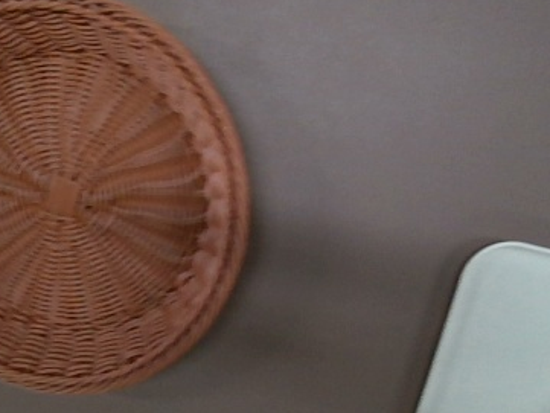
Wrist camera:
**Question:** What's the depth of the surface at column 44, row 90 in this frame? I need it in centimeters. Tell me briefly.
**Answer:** Around 44.6 cm.

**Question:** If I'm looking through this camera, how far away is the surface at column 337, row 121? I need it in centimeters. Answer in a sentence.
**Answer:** Its depth is about 44.6 cm.

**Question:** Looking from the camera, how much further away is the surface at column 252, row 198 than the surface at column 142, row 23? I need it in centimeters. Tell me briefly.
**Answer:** By about 6.6 cm.

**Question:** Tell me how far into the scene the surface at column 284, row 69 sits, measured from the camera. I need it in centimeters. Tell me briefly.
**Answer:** 44.4 cm, roughly.

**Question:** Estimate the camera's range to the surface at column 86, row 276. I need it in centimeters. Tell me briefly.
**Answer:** Roughly 46.2 cm from the viewpoint.

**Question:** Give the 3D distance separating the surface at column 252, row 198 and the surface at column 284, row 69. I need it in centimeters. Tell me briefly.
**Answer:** Roughly 9.7 cm in a straight line.

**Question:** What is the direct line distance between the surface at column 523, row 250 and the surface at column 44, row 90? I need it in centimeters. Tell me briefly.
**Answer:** approx 37.5 cm

